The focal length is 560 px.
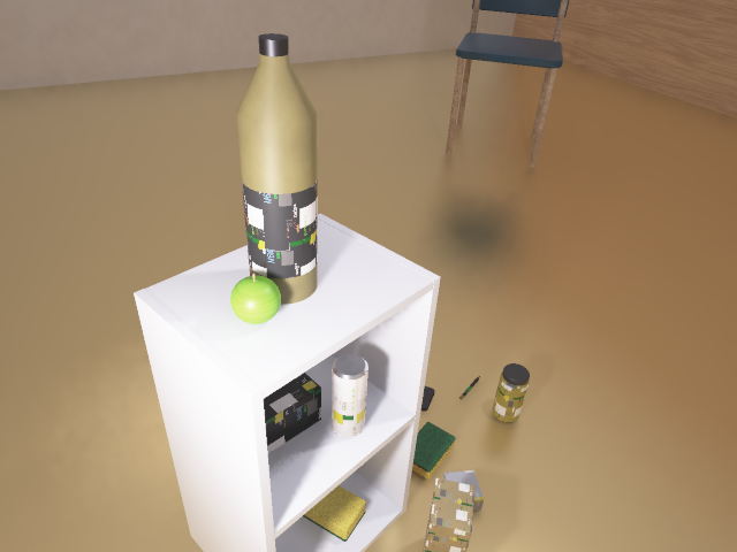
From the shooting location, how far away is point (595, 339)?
1552mm

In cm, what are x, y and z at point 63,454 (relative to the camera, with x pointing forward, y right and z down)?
(116.3, -63.1, 37.1)

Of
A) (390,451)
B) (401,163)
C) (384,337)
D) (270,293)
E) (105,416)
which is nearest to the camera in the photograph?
(270,293)

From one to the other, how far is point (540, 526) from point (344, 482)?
1.272 ft

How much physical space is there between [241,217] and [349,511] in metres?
1.249

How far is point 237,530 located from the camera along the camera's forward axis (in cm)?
80.8

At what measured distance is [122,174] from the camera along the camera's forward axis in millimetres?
2266

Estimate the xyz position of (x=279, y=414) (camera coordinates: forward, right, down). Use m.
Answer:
(0.823, -0.131, 0.203)

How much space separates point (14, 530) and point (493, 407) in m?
0.989

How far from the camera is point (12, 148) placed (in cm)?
241.8

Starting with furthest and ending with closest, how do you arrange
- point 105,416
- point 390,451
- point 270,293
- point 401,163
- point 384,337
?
1. point 401,163
2. point 105,416
3. point 390,451
4. point 384,337
5. point 270,293

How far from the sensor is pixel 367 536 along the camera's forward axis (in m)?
1.034

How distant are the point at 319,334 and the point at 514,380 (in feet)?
2.234

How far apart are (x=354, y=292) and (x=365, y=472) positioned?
1.736 ft

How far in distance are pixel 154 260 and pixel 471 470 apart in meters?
1.171

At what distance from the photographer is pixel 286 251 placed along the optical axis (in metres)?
0.670

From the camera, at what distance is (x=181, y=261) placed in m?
1.770

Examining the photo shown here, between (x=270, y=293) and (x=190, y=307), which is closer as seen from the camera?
(x=270, y=293)

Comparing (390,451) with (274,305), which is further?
(390,451)

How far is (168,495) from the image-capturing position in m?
1.099

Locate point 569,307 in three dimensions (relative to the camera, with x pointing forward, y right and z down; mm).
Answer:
(1669, 597, 94)

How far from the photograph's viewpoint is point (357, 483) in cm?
112.5
